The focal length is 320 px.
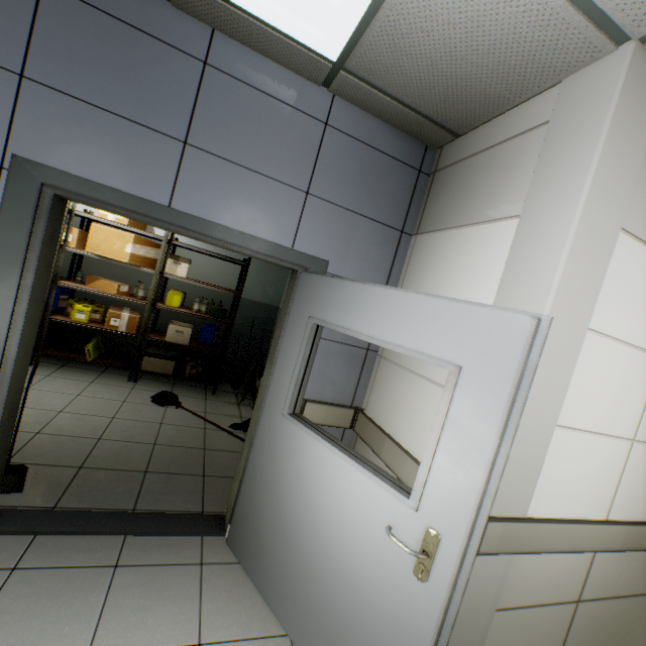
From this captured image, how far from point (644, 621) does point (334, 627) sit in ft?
7.42

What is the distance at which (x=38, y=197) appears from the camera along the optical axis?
1.77 metres

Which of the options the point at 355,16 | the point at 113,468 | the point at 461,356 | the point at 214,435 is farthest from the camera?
the point at 214,435

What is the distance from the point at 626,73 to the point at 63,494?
4097mm

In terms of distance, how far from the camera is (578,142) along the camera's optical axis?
1471 mm

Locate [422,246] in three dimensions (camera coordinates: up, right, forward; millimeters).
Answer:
(574, 749, 2434)

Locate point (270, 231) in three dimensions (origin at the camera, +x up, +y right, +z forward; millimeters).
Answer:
(630, -366, 2229)

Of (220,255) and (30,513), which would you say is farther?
(220,255)

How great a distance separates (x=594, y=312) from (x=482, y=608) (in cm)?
153

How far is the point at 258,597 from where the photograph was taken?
2.03 m

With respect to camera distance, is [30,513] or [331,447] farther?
[30,513]

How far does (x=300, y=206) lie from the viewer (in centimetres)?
227

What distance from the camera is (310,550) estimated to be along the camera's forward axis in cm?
180

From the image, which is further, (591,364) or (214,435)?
(214,435)

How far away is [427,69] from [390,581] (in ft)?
8.61

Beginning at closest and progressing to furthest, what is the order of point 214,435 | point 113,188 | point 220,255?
1. point 113,188
2. point 214,435
3. point 220,255

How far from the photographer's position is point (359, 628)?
1.53 metres

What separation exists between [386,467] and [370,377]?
0.71m

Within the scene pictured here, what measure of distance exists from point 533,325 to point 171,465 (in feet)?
10.6

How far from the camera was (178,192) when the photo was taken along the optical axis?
2.01 meters

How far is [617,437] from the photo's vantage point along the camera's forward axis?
5.86 feet

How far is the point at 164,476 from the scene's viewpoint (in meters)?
2.90

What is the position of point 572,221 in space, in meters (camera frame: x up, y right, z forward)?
(0.44, 1.09, 1.41)
